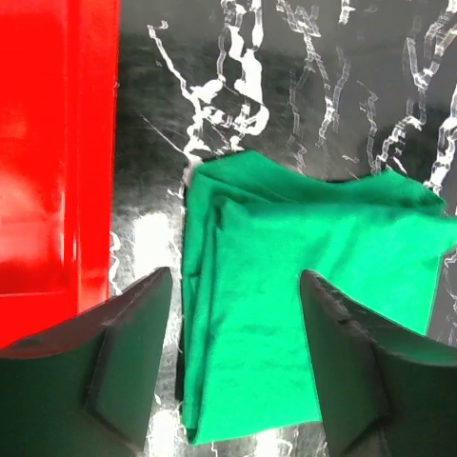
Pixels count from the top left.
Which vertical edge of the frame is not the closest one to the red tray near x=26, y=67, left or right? Right.
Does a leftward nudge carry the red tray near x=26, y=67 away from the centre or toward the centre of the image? Away from the centre.
